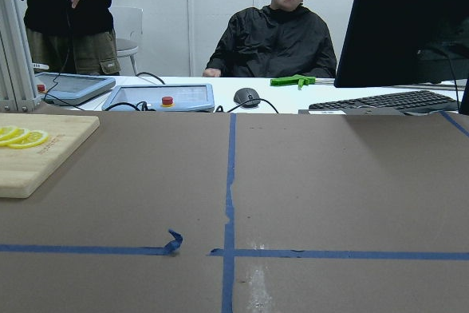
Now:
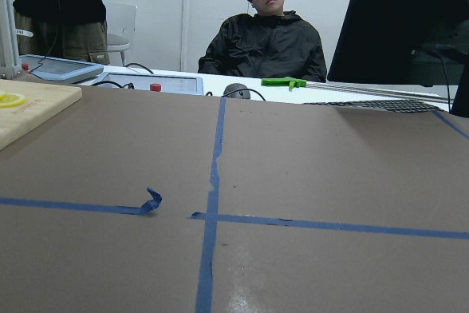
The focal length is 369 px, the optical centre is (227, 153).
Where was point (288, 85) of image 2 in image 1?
[297, 83]
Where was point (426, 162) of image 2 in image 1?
[433, 173]
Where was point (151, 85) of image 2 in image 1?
[163, 99]
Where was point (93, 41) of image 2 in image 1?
[103, 50]
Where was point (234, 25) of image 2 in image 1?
[241, 21]
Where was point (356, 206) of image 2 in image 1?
[364, 230]
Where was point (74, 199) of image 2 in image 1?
[103, 242]
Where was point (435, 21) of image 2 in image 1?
[440, 20]
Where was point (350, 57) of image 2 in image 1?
[356, 63]
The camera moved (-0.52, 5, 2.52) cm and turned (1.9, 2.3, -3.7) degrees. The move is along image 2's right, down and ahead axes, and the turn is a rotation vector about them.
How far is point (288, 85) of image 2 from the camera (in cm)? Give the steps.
Same point in image 1: (297, 83)
Lens distortion: small
Corrected for the turn = (297, 83) rotated by (-1.9, -2.3, 3.7) degrees = (285, 100)
Shift in y = 100 - 85 = 15 px
Pixels from centre = 100 - 153 = -53 px
Depth = (focal length × move down - pixels from centre × move ahead) / shift = (369 × 5 - (-53) × 2.52) / 15 = (1845 - (-133.56)) / 15 = 1978.56 / 15 = 131.9 cm
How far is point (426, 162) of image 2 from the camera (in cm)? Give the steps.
Same point in image 1: (433, 173)
Lens distortion: small
Corrected for the turn = (433, 173) rotated by (-1.9, -2.3, 3.7) degrees = (412, 197)
Shift in y = 197 - 162 = 35 px
Pixels from centre = 197 - 153 = 44 px
Depth = (focal length × move down - pixels from centre × move ahead) / shift = (369 × 5 - 44 × 2.52) / 35 = (1845 - 110.88) / 35 = 1734.12 / 35 = 49.5 cm
